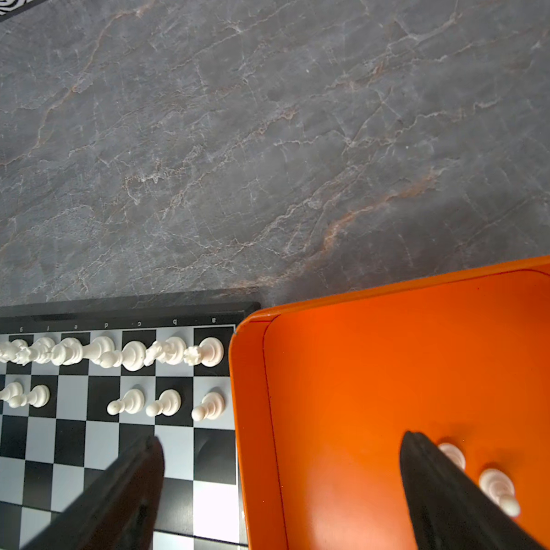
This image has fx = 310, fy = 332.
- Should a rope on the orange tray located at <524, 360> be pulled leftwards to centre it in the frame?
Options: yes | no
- yes
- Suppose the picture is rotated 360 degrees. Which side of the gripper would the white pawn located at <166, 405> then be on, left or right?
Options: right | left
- left
